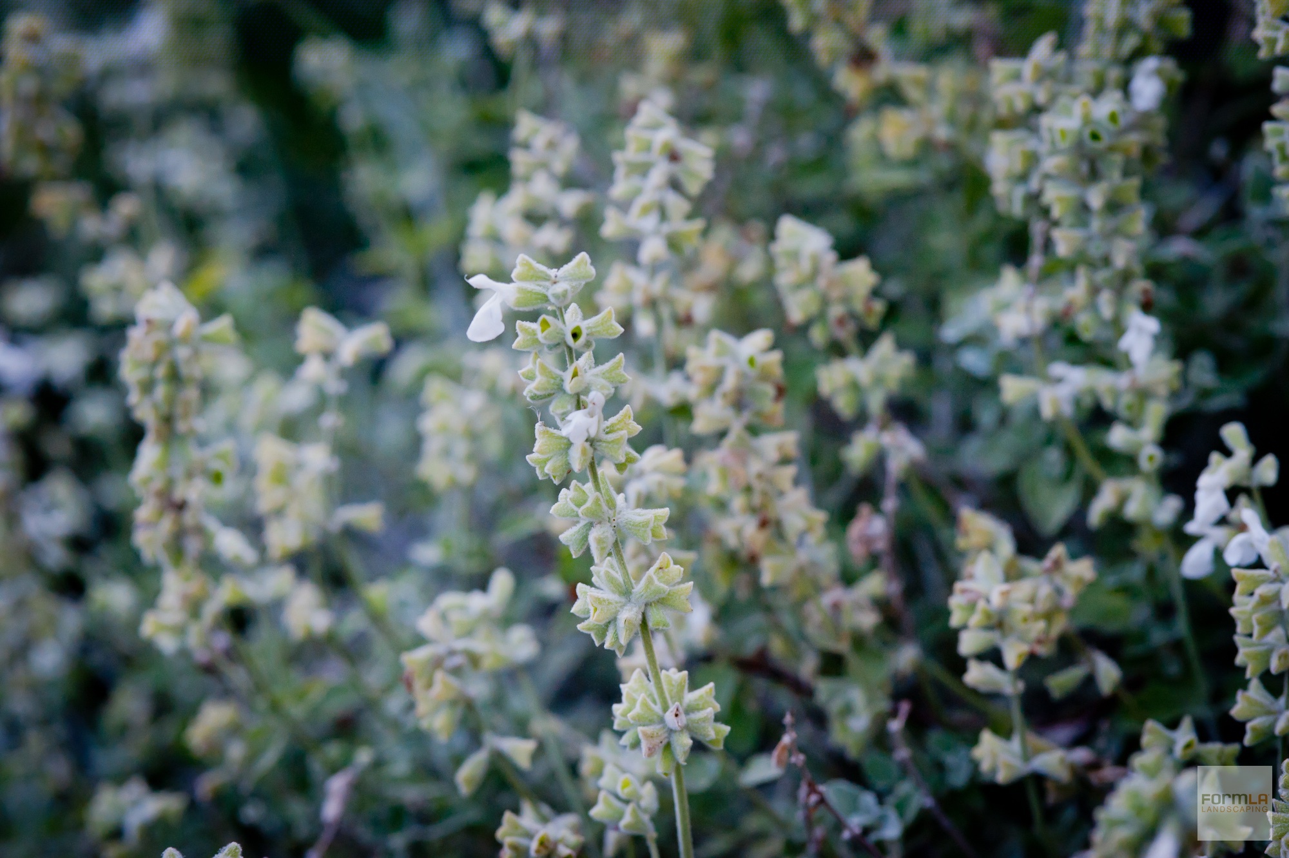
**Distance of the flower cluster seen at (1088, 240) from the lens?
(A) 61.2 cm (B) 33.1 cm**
(B)

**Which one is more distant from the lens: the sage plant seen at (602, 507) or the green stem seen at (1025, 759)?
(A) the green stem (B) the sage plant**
(A)

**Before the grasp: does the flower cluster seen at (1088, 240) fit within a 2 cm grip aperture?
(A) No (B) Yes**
(A)

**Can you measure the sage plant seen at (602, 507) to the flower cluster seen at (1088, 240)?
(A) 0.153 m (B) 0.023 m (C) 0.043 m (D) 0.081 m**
(A)

